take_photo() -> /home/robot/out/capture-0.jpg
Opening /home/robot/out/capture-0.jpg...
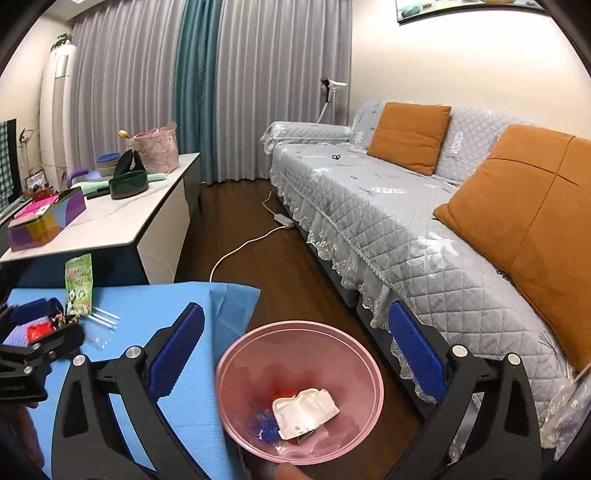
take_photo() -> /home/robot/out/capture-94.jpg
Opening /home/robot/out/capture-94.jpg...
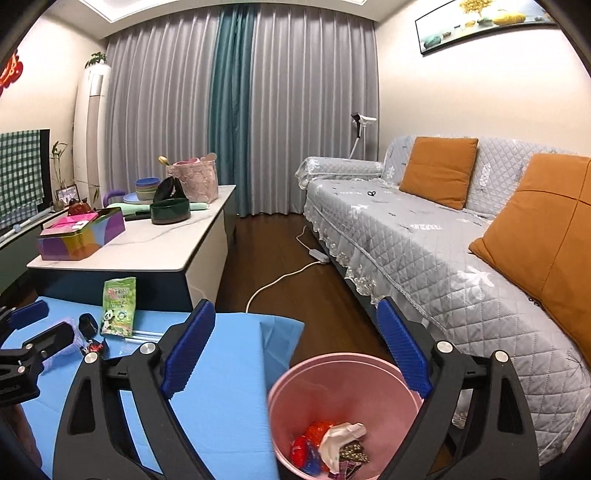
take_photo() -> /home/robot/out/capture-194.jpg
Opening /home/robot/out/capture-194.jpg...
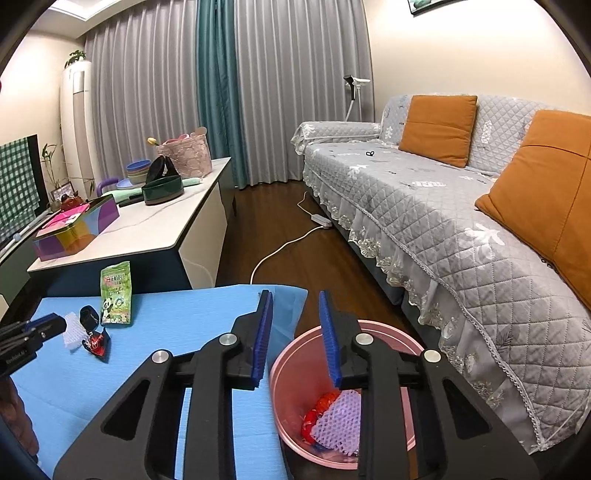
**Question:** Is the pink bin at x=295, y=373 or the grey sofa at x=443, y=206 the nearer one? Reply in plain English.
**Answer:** The nearer one is the pink bin.

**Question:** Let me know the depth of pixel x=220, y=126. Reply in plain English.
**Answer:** Roughly 1838 mm from the viewpoint.

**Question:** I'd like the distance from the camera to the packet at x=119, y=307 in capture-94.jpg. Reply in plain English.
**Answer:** Roughly 340 mm from the viewpoint.

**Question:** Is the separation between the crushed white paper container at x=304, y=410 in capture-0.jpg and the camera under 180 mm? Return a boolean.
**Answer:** False

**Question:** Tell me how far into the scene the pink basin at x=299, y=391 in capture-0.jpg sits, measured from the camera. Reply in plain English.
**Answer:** Roughly 444 mm from the viewpoint.

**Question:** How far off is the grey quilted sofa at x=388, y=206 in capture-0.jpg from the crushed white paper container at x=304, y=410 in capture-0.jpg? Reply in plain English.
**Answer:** About 505 mm.

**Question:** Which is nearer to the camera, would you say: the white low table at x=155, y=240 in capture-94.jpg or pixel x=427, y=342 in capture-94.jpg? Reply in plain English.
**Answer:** Pixel x=427, y=342 in capture-94.jpg is nearer.

